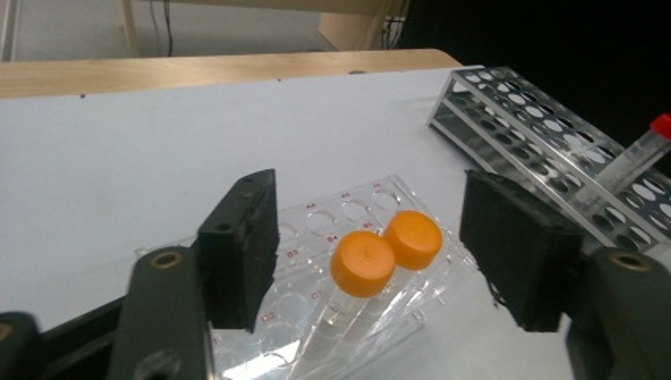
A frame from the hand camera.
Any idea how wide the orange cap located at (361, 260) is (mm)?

20

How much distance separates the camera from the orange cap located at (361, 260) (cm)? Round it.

11

